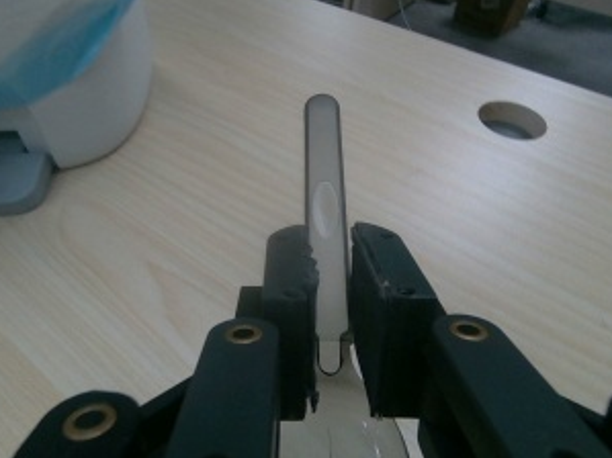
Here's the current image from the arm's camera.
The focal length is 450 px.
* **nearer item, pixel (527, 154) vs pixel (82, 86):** pixel (82, 86)
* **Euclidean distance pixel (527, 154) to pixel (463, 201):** 7.5 centimetres
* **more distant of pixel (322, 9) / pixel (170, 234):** pixel (322, 9)
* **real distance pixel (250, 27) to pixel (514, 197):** 27.9 centimetres
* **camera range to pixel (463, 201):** 27.9 centimetres
